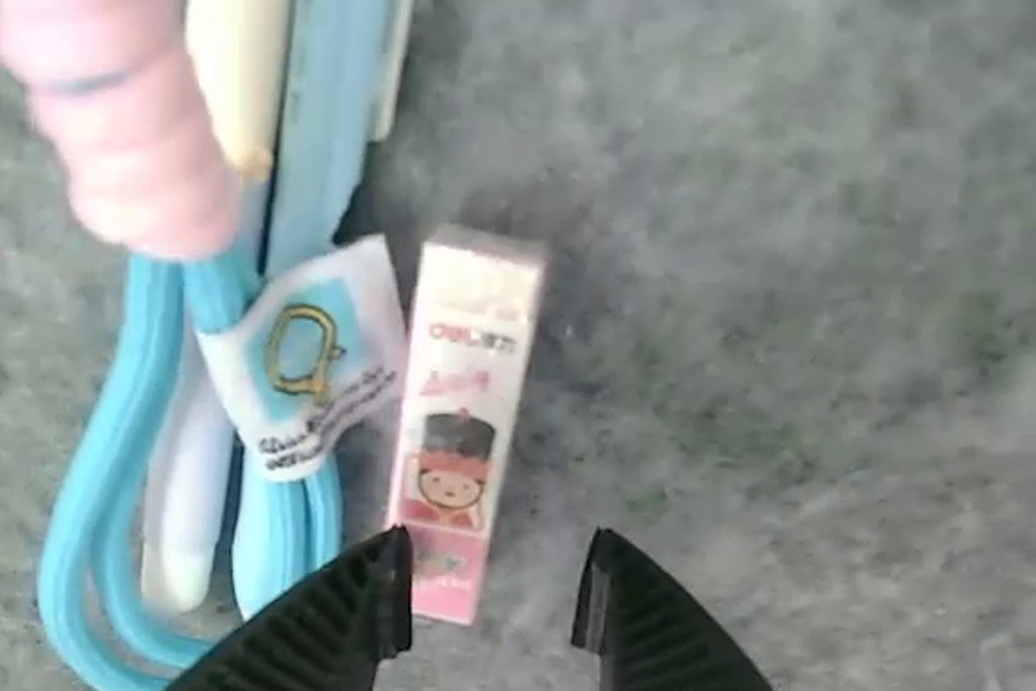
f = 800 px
> Let me know whether the eraser exceeds 2 in in width. Format: JSON
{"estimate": false}
